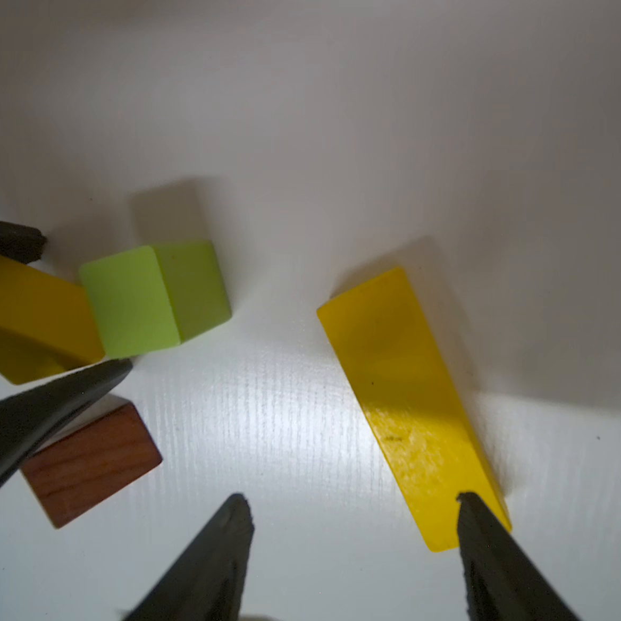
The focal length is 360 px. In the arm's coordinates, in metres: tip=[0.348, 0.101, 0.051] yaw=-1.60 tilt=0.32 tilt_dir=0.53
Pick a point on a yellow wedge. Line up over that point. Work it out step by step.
Yellow wedge: pixel (409, 397)
Where the gripper would land: (369, 429)
Offset right in the image ≈ 0.014 m
Offset up in the image ≈ 0.021 m
Image right, in the arm's axes = (cos(yaw), sin(yaw)) = (cos(-1.60), sin(-1.60)) = (-0.029, -1.000)
Image up, in the arm's axes = (-sin(yaw), cos(yaw)) = (1.000, -0.029)
Move = offset right · image right + offset up · image up = 0.014 · (-0.029, -1.000) + 0.021 · (1.000, -0.029) = (0.021, -0.015) m
New position = tip + move = (0.348, 0.101) + (0.021, -0.015) = (0.369, 0.086) m
Distance to move = √(0.021² + (-0.015)²) = 0.026 m
Lined up to begin with (within 0.02 m)? 0.026 ≥ 0.02, so no
